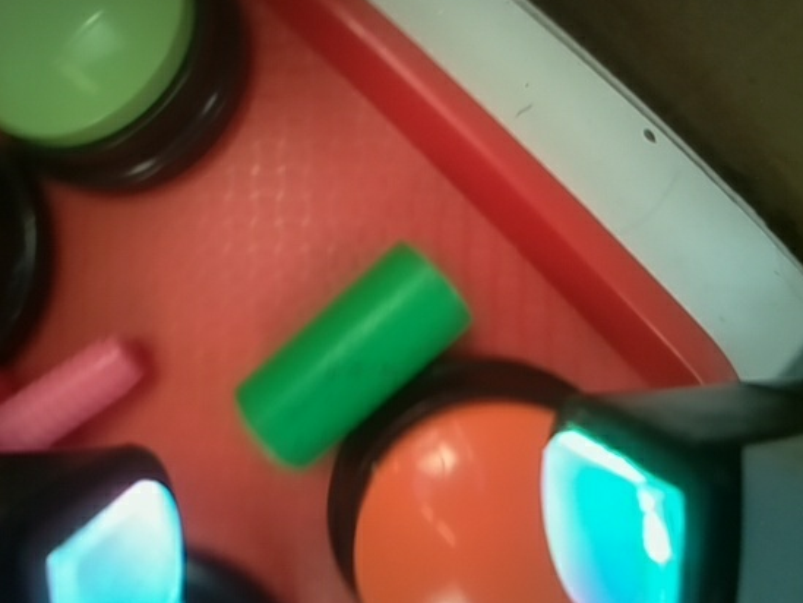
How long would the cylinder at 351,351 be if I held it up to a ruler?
~0.061 m.

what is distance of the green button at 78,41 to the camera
~0.122 m.

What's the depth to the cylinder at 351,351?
~0.118 m.

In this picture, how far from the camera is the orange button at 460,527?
~0.110 m.

